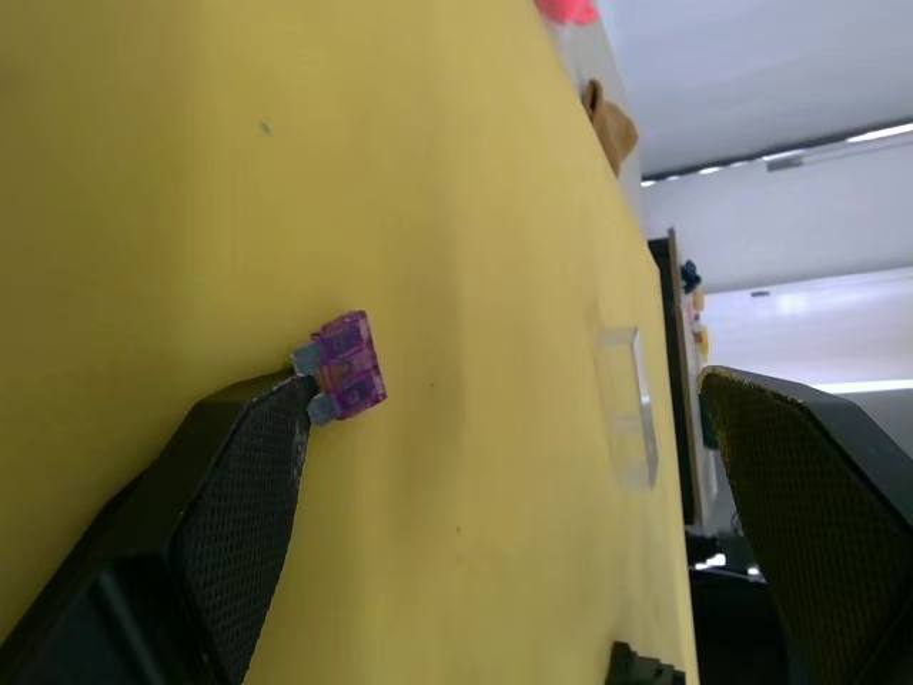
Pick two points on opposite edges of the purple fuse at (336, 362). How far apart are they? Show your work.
Actual span ~ 1.7 cm
Edge pixels: (324, 324), (354, 415)
Apparent span = sqrt((354 - 324)**2 + (415 - 324)**2) = 96 px
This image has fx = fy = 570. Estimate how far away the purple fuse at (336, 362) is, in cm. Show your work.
Depth = focal length * actual span / apparent span = 570 * 1.7 / 96 = 10.1 cm
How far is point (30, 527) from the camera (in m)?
0.06
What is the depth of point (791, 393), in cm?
7.7
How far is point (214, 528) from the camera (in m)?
0.06
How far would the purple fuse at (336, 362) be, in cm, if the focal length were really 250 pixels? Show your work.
Depth = focal length * actual span / apparent span = 250 * 1.7 / 96 = 4.4 cm
